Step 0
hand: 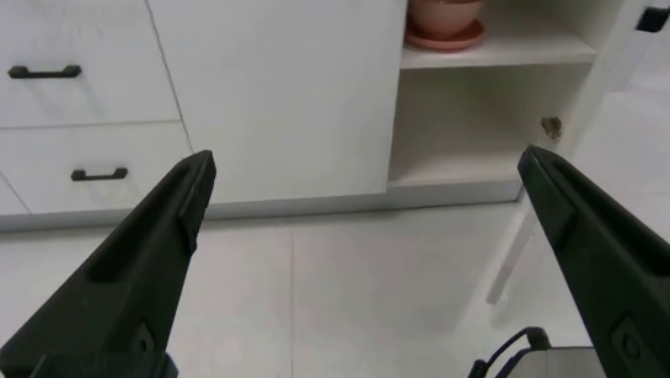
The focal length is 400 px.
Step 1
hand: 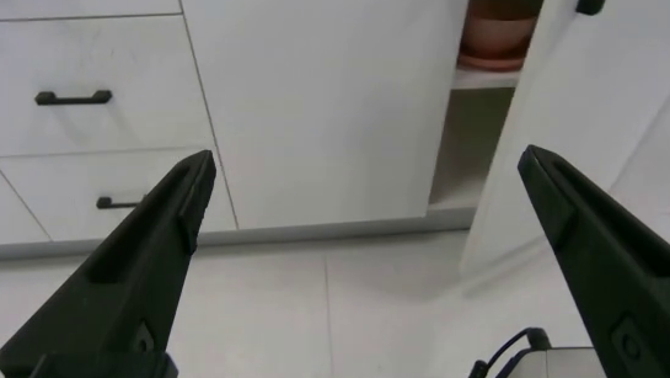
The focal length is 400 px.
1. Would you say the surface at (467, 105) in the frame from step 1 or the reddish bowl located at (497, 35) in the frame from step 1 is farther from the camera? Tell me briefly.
It would be the surface at (467, 105) in the frame from step 1.
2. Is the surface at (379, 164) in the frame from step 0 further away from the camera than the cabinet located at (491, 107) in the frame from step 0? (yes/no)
no
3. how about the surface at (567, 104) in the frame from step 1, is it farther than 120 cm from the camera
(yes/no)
no
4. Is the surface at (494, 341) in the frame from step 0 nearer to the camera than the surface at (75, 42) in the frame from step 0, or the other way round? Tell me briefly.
It's the surface at (75, 42) in the frame from step 0.
